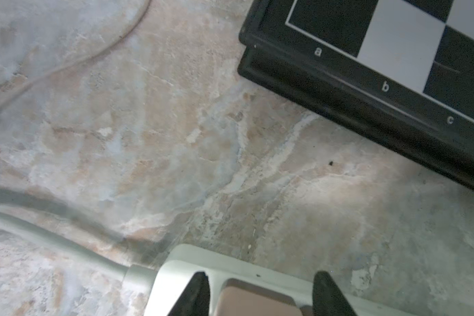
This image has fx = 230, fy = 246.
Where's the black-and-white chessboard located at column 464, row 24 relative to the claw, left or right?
Looks like right.
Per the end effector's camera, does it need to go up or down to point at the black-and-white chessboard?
Shift up, then it points at the black-and-white chessboard.
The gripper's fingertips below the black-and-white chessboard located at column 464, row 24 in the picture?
Yes.
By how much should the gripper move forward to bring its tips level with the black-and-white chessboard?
Still 7.4 cm.
